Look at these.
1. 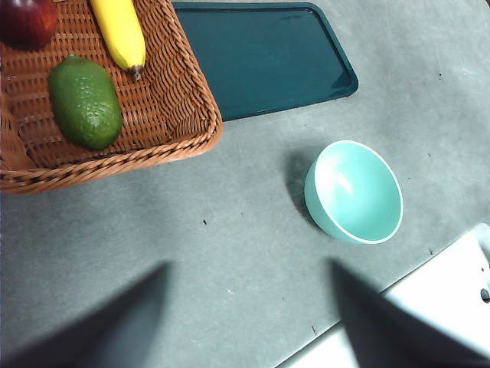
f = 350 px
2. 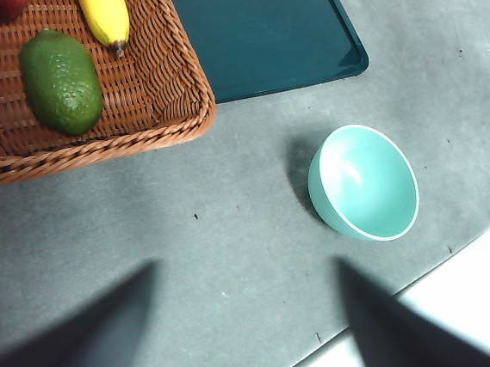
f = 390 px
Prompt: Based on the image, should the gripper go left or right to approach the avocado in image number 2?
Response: left

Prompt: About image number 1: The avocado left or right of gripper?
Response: left

